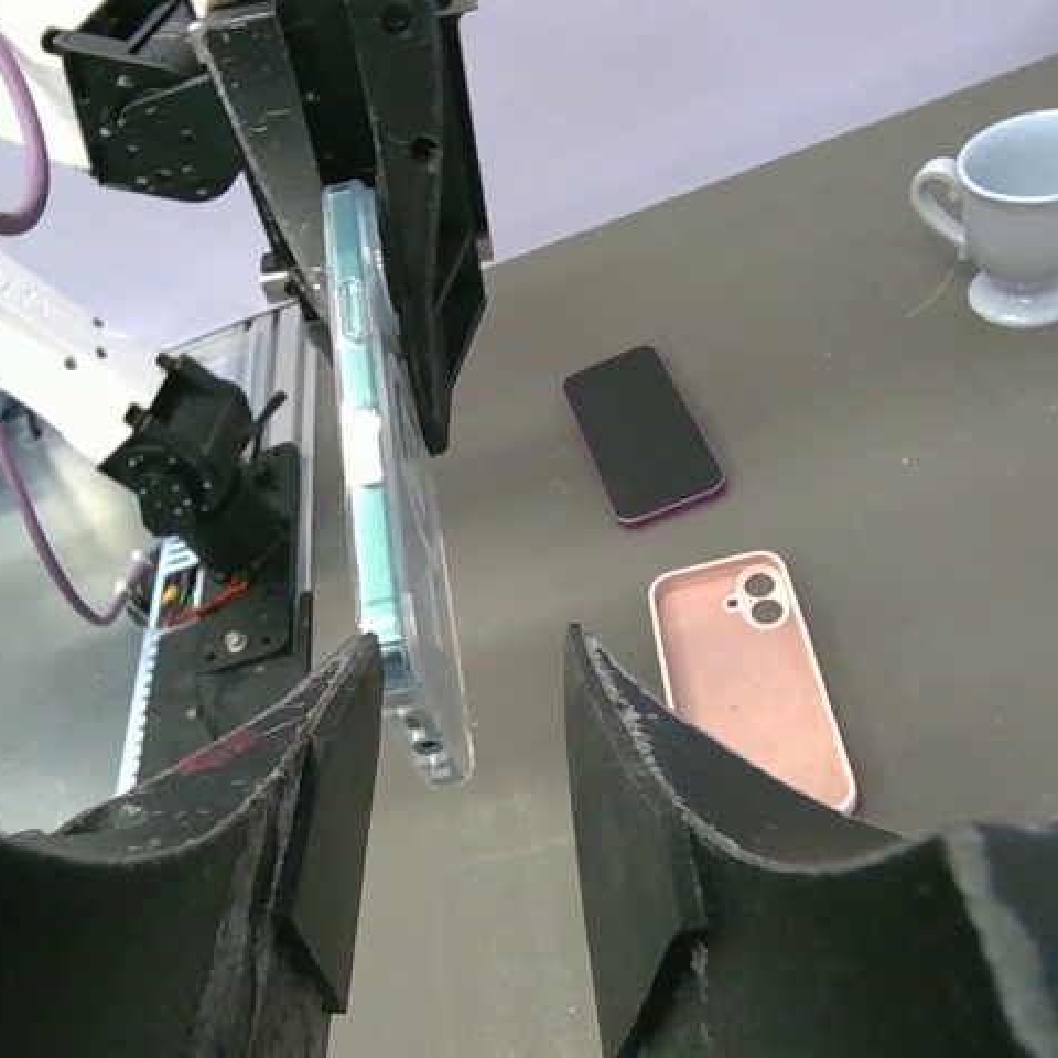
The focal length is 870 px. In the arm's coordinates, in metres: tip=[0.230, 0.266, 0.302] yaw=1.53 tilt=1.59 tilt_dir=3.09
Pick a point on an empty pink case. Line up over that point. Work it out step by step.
Empty pink case: pixel (750, 673)
Where the gripper would land: (686, 1020)
Offset right in the image ≈ 0.056 m
Offset up in the image ≈ 0.153 m
Image right, in the arm's axes = (cos(yaw), sin(yaw)) = (cos(1.53), sin(1.53)) = (0.041, 0.999)
Image up, in the arm's axes = (-sin(yaw), cos(yaw)) = (-0.999, 0.041)
Move = offset right × image right + offset up × image up = 0.056 × (0.041, 0.999) + 0.153 × (-0.999, 0.041) = (-0.151, 0.062) m
New position = tip + move = (0.230, 0.266) + (-0.151, 0.062) = (0.079, 0.328) m
Distance to move = √((-0.151)² + 0.062²) = 0.163 m
Already lined up (within 0.02 m)? 0.163 ≥ 0.02, so no
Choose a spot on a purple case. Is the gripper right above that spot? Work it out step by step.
Purple case: pixel (644, 433)
Where the gripper would land: (686, 1020)
Offset right in the image ≈ 0.024 m, after correcting for the viewing angle (in raw pixels, the point is left of the landing spot)
Offset up in the image ≈ 0.336 m
Image right, in the arm's axes = (cos(yaw), sin(yaw)) = (cos(1.53), sin(1.53)) = (0.041, 0.999)
Image up, in the arm's axes = (-sin(yaw), cos(yaw)) = (-0.999, 0.041)
Move = offset right × image right + offset up × image up = 0.024 × (0.041, 0.999) + 0.336 × (-0.999, 0.041) = (-0.335, 0.038) m
New position = tip + move = (0.230, 0.266) + (-0.335, 0.038) = (-0.105, 0.304) m
Distance to move = √((-0.335)² + 0.038²) = 0.337 m
Lined up (within 0.02 m)? 0.337 ≥ 0.02, so no
